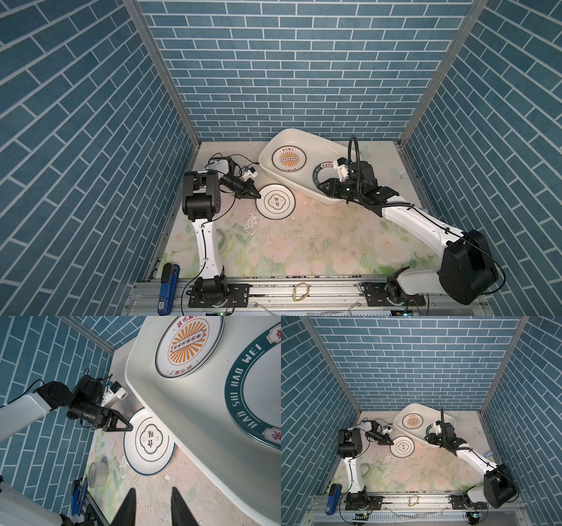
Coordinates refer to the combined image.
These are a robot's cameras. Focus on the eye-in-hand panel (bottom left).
### Estimate how much forward motion is left before the fingertips draw level with the green lettered plate at x=280, y=389. Answer in mm. Digits only.
119

### you're the gripper. is the sunburst plate at x=190, y=346 less than 590 mm from your fingertips? True or false?
true

### how far left or right do the fingers have to go to be in line with the green lettered plate at x=280, y=389
Answer in mm. Digits only. Positive means right.
+196

### How far forward along the tool axis does the translucent tape roll at x=98, y=474 sit relative to the gripper's fingertips in mm? Digits only.
267

### Measure how far the plastic bin at x=198, y=425 is from the gripper's fingertips. Answer in mm. Digits only.
201

### Which way should the end effector shift to line up with the translucent tape roll at x=98, y=474, left or right?
left

